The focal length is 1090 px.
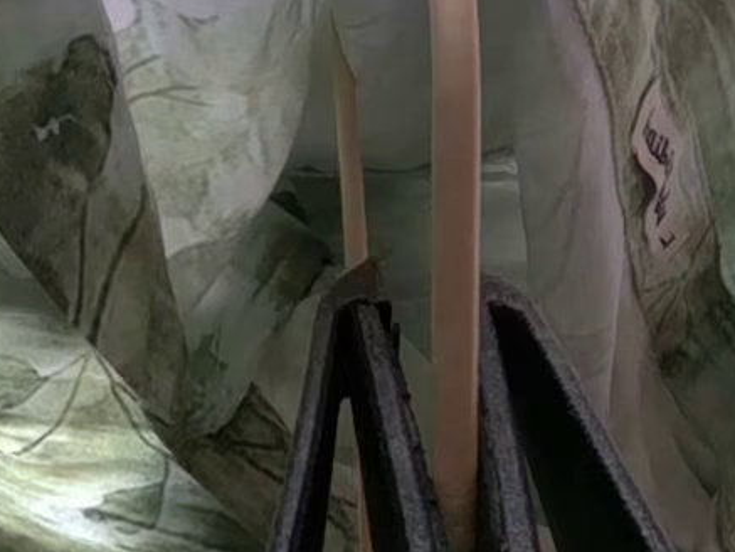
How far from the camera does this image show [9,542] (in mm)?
285

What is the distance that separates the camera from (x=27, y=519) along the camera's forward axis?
0.964ft

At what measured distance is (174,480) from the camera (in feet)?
1.009

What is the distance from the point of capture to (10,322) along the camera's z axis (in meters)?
0.344

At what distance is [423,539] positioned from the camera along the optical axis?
92 millimetres

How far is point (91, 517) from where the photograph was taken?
12.01 inches
